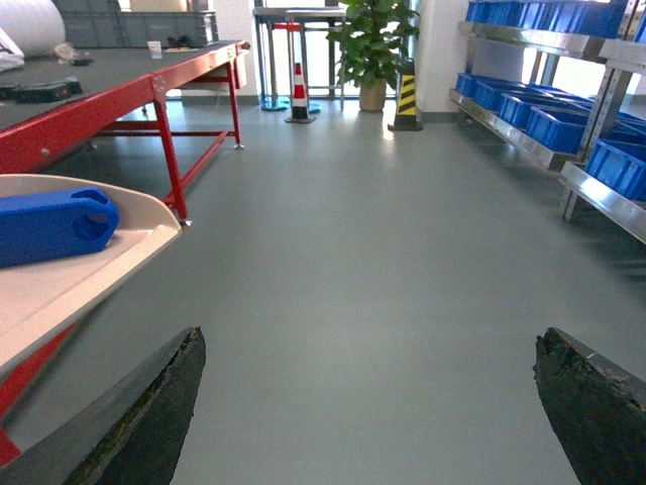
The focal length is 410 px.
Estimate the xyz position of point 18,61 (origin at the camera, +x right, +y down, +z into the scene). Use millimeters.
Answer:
(-1523, -916, 1942)

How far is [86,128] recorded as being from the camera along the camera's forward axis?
1318 millimetres

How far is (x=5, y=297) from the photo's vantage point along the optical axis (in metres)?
0.274

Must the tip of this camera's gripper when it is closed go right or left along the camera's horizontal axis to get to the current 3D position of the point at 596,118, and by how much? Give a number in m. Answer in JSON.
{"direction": "right", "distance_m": 1.405}

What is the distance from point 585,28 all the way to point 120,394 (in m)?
2.692

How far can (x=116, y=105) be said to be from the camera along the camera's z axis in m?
1.506

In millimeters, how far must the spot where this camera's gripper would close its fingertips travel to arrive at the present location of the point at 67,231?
300

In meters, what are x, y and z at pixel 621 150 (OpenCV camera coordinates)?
(1.370, -0.464, 1.868)

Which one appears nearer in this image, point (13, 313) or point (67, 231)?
point (13, 313)

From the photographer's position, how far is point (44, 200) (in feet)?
1.012

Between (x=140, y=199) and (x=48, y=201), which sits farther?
(x=140, y=199)

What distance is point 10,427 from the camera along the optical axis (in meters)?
1.173

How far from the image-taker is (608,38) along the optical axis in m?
2.067

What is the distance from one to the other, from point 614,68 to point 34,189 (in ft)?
7.869

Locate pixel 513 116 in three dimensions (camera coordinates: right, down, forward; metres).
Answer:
(1.275, -0.920, 2.778)

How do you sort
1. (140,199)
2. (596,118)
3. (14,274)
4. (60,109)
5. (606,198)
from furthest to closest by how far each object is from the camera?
(596,118) → (606,198) → (60,109) → (140,199) → (14,274)

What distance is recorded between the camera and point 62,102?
126.4 cm

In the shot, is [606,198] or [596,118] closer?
[606,198]

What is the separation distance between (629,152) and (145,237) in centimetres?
222.5

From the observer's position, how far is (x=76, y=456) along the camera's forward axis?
0.059m

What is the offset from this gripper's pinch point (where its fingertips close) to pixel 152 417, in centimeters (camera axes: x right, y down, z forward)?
(-4.2, 0.9, -2.7)

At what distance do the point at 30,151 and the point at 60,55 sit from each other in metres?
1.540

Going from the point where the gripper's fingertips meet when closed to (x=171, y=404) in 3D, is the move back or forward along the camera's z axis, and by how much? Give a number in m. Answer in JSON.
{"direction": "back", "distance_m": 0.021}

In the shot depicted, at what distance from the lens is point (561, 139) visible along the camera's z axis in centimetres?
227.4

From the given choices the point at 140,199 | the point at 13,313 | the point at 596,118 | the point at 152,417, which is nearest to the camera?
the point at 152,417

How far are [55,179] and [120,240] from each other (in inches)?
3.37

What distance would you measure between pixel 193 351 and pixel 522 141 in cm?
290.5
